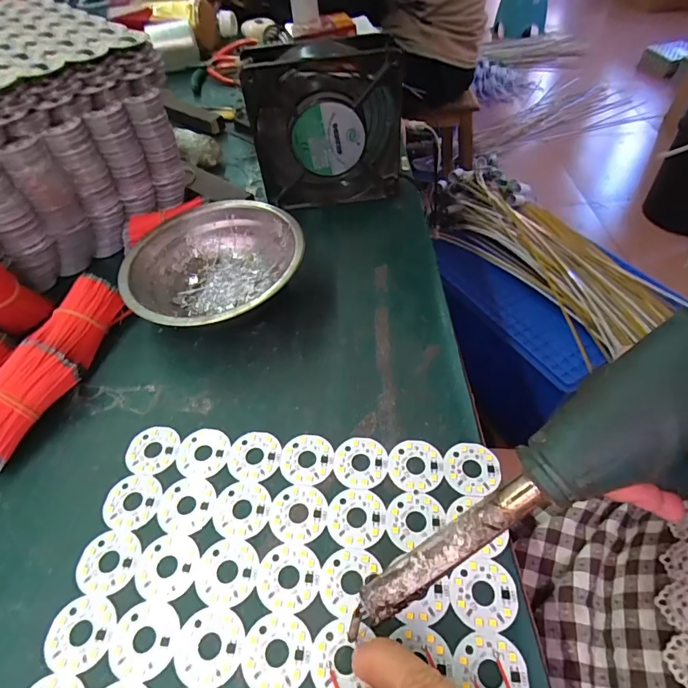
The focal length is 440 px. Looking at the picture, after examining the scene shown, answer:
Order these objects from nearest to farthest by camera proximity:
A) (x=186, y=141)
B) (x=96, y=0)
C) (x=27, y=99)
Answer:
(x=27, y=99), (x=186, y=141), (x=96, y=0)

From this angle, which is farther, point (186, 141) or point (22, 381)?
point (186, 141)

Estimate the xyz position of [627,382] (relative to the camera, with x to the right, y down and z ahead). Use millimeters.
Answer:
(102, 14, 158)

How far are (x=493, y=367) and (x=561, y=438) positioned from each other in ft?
2.425

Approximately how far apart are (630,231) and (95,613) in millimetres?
1846

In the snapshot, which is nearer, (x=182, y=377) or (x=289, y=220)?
(x=182, y=377)

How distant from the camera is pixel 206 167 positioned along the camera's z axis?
0.464 metres

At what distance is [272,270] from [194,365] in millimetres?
98

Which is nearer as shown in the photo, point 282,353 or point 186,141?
point 282,353

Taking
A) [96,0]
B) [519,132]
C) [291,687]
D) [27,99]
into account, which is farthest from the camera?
[519,132]

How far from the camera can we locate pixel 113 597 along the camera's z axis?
21.2 centimetres

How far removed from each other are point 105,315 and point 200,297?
66 mm

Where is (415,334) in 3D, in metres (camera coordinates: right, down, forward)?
(0.051, -0.007, 0.311)

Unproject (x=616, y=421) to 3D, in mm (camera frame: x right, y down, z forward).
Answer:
(97, 28, 156)

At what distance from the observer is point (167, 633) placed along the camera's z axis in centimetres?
20.1

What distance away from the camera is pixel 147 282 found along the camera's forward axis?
0.328 m

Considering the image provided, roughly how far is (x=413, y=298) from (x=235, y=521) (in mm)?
194

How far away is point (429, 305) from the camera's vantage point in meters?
0.323

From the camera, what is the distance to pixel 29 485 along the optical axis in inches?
9.98

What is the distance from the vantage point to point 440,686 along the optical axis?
0.152 m

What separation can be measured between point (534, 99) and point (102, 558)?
8.792ft

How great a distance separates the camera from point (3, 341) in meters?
0.298

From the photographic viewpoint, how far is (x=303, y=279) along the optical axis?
0.349 m
